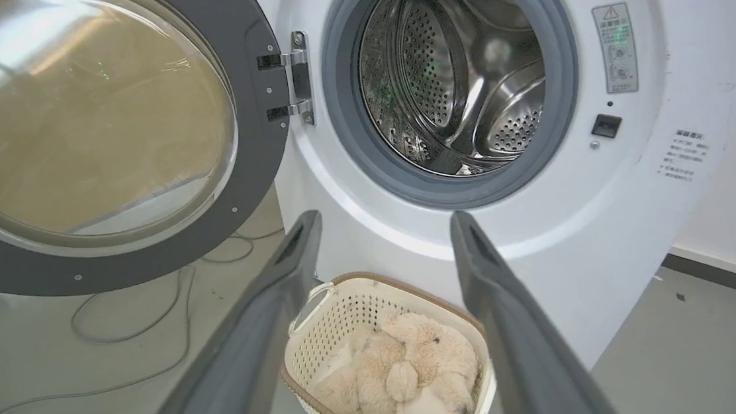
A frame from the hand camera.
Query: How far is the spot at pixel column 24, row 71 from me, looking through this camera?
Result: 295 mm.
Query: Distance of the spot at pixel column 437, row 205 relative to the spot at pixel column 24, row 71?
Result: Close to 487 mm.
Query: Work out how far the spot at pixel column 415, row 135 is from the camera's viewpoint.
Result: Close to 815 mm.
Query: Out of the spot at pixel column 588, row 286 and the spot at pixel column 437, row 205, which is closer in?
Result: Closer: the spot at pixel column 588, row 286
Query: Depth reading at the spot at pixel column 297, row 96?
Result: The spot at pixel column 297, row 96 sits about 515 mm away.
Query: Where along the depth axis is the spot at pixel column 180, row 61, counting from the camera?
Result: Close to 364 mm.
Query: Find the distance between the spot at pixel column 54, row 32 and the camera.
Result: I'd estimate 297 mm.
